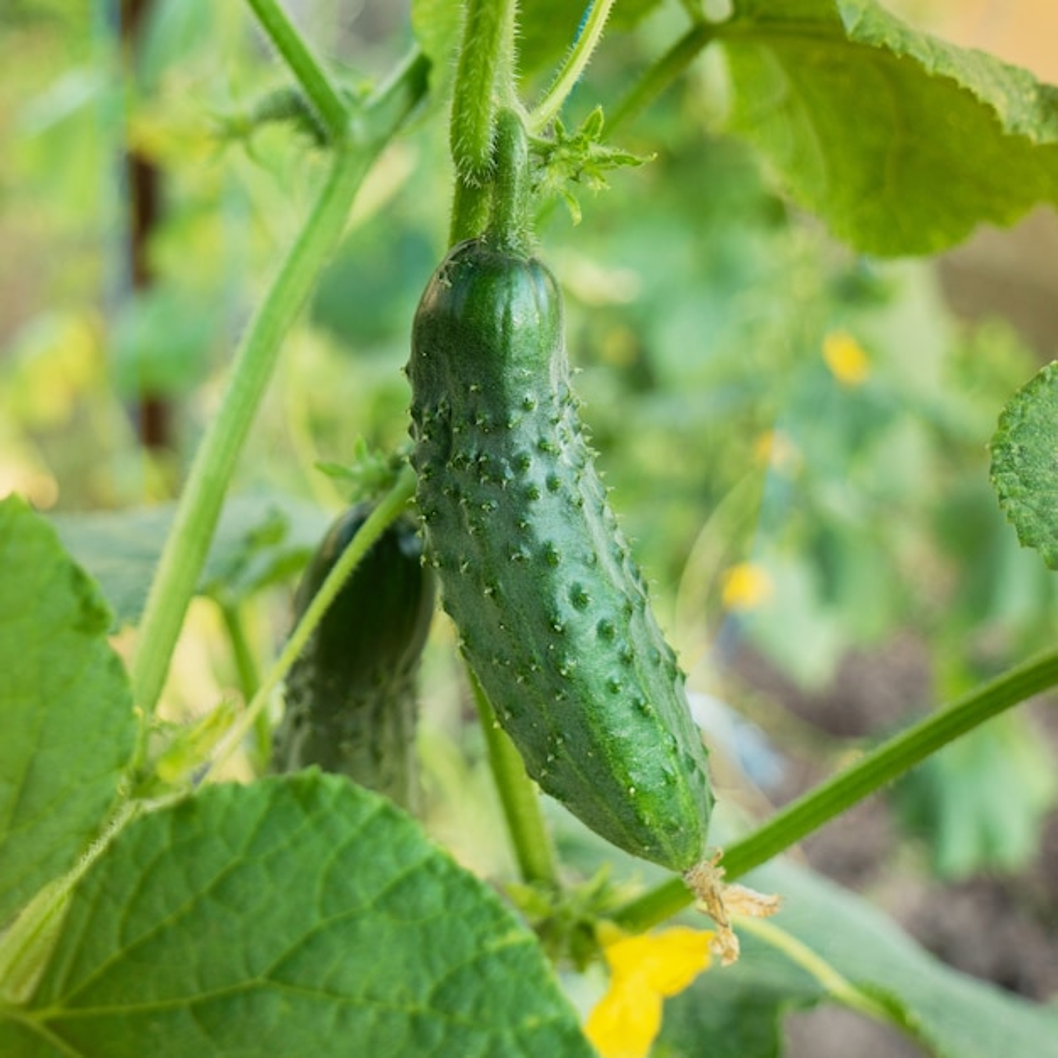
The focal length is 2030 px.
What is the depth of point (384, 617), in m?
0.380
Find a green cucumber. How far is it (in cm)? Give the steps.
Pixel: (545, 558)
Opposite edges: (448, 254), (646, 857)
Size in the image = √((646 − 448)² + (857 − 254)²) = 635 px
Actual size ≈ 10.2 cm
Distance from the camera = focal length × actual size / size in the image = 2030 × 10.2 / 635 = 32.6 cm
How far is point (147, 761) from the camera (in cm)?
33.9
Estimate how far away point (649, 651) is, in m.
0.334
